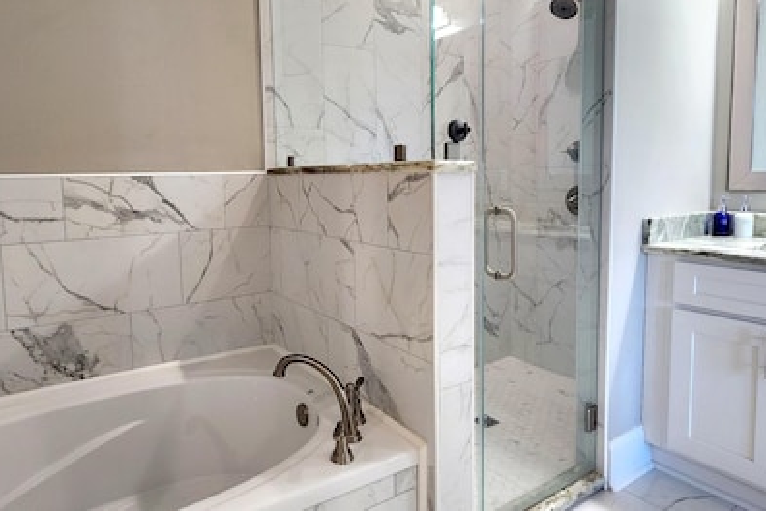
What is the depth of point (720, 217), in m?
2.145
